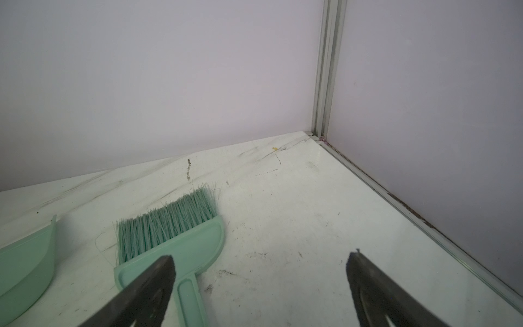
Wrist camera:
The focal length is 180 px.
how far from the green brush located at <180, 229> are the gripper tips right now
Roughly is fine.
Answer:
approx. 0.18 m
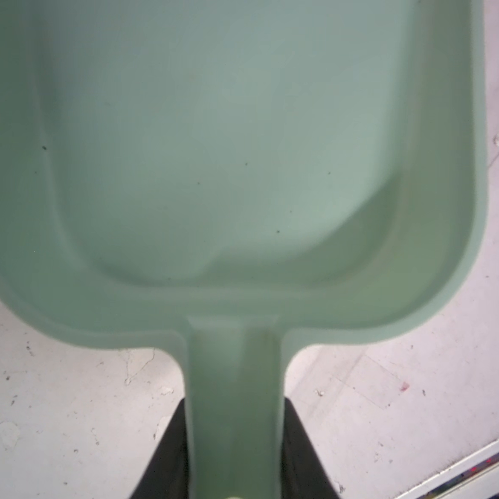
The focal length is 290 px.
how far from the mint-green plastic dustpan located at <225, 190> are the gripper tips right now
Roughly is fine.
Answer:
approx. 0.07 m
